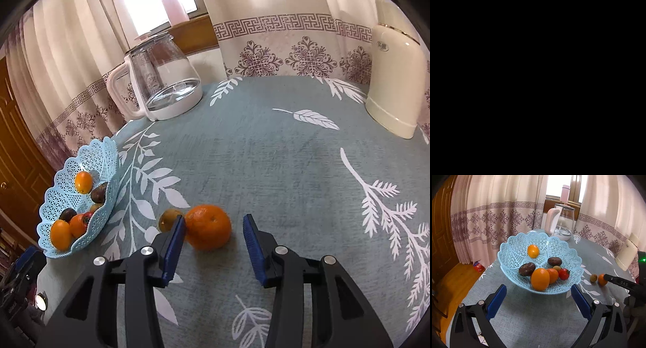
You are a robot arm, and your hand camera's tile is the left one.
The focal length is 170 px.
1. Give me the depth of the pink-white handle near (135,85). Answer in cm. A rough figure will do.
29 centimetres
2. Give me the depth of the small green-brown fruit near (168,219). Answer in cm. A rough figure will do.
14 centimetres
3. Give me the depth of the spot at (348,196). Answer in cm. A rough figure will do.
12 centimetres
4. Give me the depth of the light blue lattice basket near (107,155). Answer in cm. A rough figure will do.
24 centimetres
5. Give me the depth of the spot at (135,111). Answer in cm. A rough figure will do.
32 centimetres
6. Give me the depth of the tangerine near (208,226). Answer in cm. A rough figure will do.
12 centimetres
